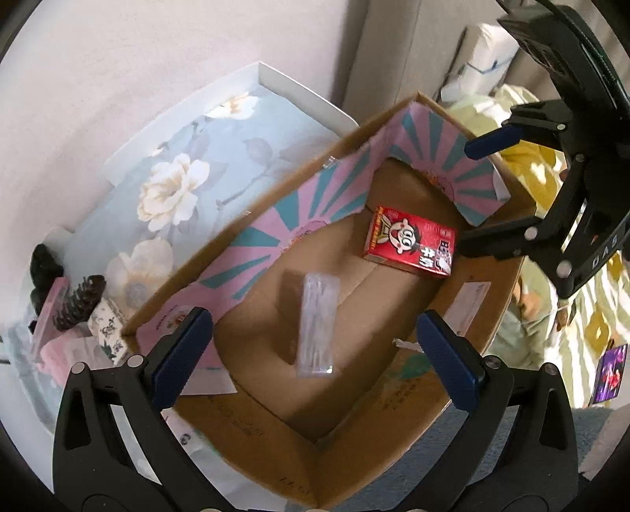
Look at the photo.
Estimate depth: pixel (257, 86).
27.9 cm
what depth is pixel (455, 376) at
7.2 cm
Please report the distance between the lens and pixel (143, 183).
21.5 cm
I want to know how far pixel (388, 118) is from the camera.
18.3 cm
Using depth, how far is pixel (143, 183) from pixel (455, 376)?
30.8 cm
